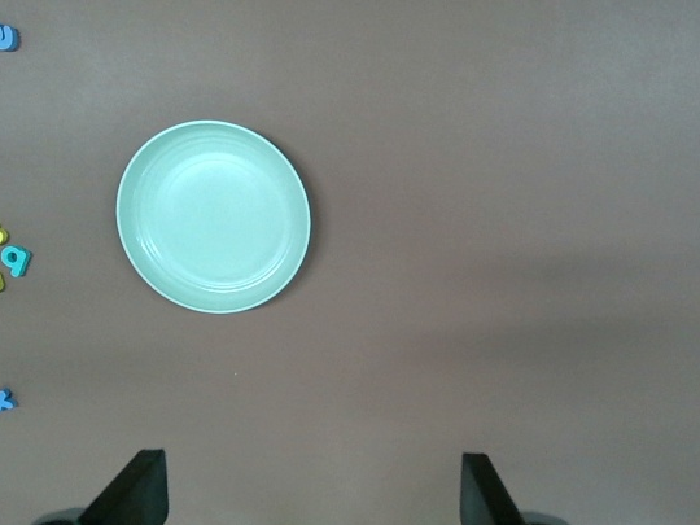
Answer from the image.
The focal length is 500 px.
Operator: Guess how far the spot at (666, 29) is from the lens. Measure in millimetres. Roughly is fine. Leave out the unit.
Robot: 503
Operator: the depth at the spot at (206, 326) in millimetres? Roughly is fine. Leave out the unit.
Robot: 569
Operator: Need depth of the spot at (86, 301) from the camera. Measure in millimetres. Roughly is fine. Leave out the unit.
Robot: 562
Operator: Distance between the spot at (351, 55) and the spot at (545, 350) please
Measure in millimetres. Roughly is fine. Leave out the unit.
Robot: 389
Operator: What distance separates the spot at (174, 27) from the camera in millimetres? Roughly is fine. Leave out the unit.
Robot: 500
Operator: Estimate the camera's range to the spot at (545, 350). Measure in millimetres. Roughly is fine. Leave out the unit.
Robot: 577
